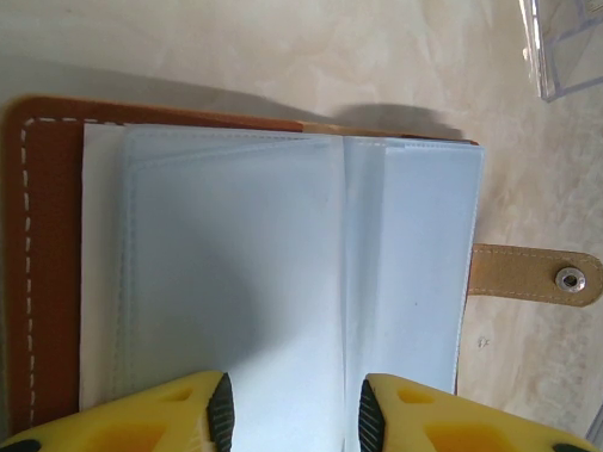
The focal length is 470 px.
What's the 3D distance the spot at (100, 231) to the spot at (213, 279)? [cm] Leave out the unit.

2.4

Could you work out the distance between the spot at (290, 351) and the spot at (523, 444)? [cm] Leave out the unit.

5.6

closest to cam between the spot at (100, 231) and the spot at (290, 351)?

spot at (100, 231)

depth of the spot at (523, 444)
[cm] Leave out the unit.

6.4

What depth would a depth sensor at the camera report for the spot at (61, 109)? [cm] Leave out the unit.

6.7

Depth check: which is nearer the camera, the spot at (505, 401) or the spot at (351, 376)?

spot at (351, 376)

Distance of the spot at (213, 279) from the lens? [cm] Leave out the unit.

8.9

